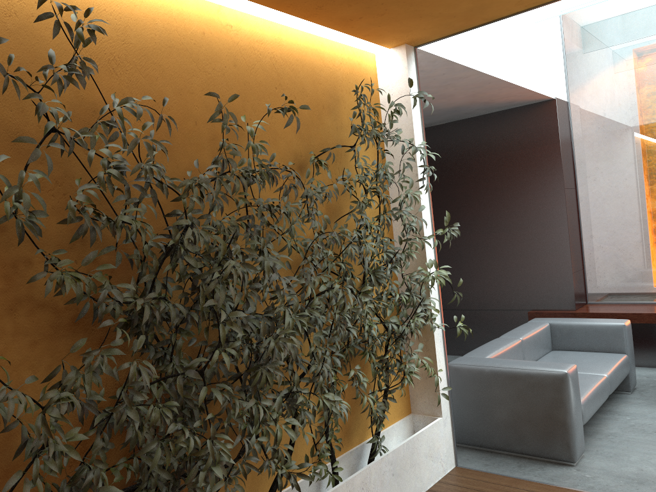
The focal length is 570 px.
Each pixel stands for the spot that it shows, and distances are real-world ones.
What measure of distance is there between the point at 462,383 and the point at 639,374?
2615mm

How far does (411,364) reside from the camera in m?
3.44

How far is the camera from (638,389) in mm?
5349

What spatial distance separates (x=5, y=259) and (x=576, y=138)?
20.8ft

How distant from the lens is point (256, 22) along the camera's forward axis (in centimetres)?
316

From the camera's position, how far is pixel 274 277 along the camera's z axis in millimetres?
2444

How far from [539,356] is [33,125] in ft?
15.3

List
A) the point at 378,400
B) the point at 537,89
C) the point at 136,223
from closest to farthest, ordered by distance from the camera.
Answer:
the point at 136,223 < the point at 378,400 < the point at 537,89

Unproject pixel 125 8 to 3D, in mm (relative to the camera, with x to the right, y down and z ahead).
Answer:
(-899, -1059, 2528)

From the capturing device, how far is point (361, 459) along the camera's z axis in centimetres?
360

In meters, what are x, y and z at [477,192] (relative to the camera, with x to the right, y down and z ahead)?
(1.85, -0.66, 7.03)

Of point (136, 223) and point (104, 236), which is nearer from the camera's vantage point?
point (136, 223)

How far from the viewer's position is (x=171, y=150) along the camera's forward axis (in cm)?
266

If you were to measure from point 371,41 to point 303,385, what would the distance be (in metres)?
2.27

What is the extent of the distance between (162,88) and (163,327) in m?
1.10

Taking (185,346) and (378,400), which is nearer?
(185,346)

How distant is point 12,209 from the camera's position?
6.35 ft

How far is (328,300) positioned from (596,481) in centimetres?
213

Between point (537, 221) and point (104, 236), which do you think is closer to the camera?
point (104, 236)

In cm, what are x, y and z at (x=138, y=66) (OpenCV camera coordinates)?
(-85, -81, 255)

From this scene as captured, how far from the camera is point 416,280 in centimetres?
374

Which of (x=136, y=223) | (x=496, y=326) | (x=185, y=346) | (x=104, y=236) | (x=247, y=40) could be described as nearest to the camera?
(x=136, y=223)

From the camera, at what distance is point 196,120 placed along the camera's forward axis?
9.16 feet
